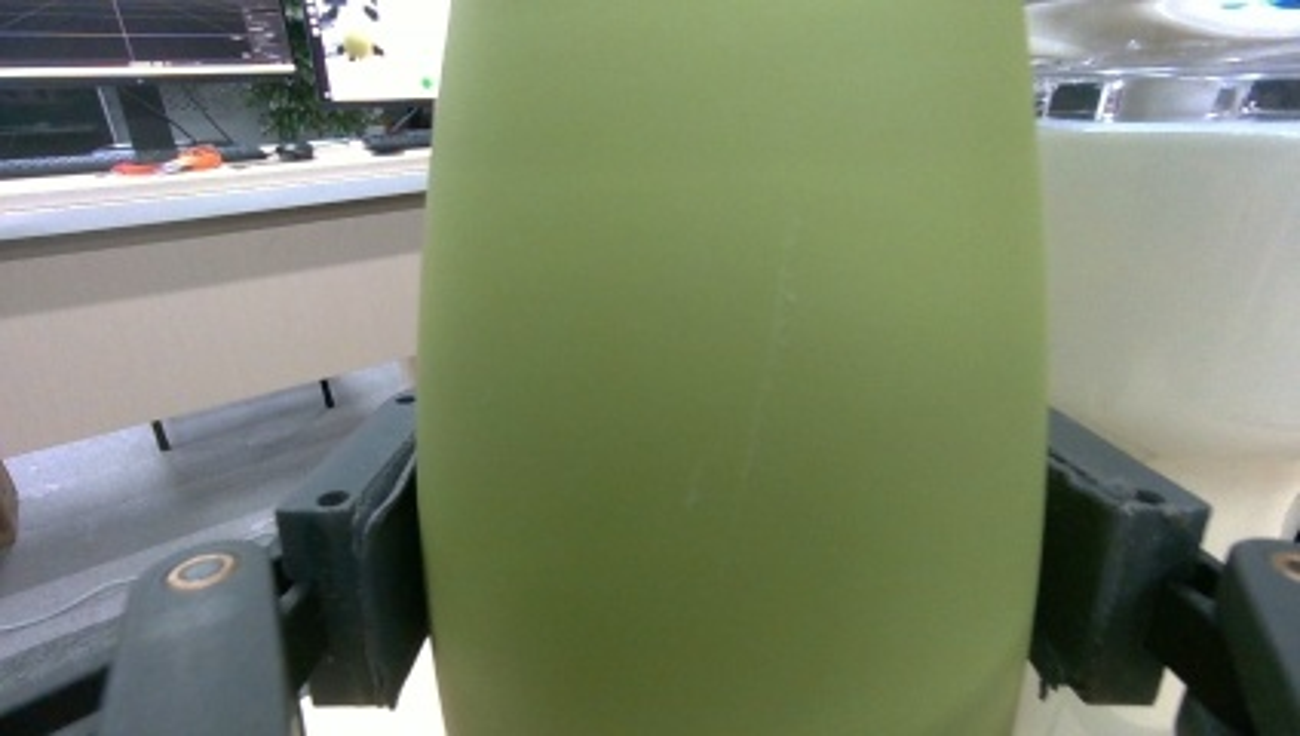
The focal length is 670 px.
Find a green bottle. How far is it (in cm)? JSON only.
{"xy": [737, 369], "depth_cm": 5.0}
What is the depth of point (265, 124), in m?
3.33
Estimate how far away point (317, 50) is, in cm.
149.6
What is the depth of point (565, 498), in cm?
5.5
